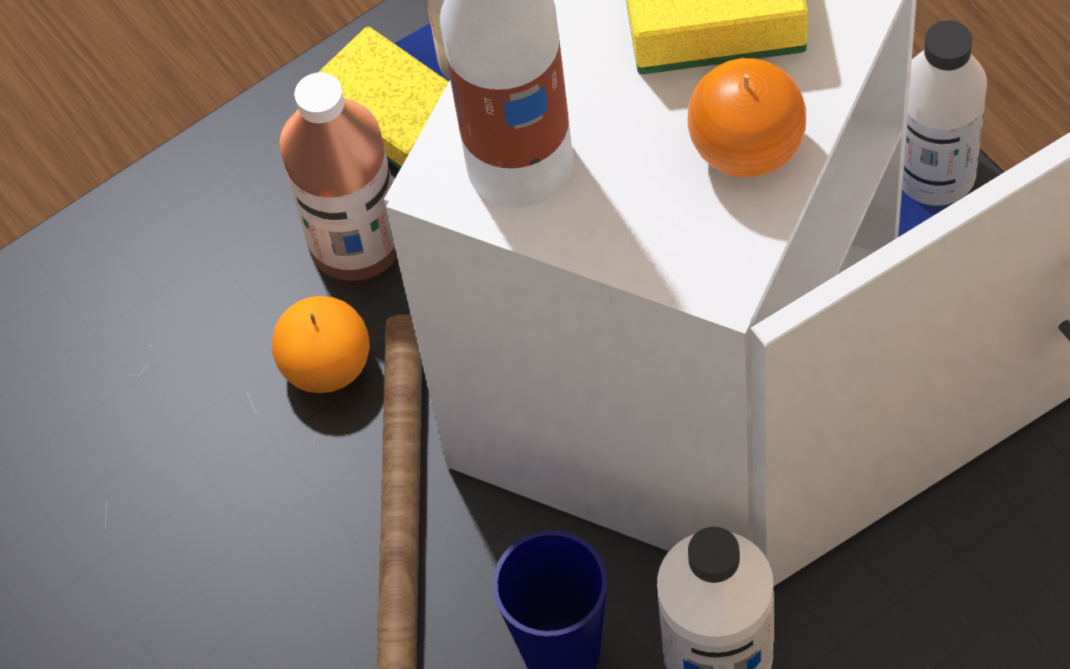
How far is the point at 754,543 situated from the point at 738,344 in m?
0.26

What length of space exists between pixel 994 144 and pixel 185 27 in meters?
0.82

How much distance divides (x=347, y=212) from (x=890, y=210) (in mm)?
357

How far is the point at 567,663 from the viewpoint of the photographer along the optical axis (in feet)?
5.47

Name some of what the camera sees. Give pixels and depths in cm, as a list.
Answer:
- cup [552, 600]: 171.2 cm

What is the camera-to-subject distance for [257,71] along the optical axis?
2743 mm

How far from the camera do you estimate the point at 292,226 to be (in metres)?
1.90

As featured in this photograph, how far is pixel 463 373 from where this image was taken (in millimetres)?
1656

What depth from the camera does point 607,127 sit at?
1528 millimetres

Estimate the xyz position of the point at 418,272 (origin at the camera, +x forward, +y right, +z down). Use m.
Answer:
(1.565, -0.067, -0.036)

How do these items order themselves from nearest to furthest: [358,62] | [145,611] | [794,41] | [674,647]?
[794,41] < [674,647] < [145,611] < [358,62]

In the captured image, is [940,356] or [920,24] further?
[920,24]

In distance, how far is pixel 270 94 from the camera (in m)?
1.95

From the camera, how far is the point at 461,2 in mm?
1371

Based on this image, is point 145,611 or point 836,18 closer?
point 836,18

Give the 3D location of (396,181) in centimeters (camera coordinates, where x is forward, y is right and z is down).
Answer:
(152.0, -7.7, -8.5)

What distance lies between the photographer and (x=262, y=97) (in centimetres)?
195.3

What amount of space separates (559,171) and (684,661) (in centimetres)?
33.9
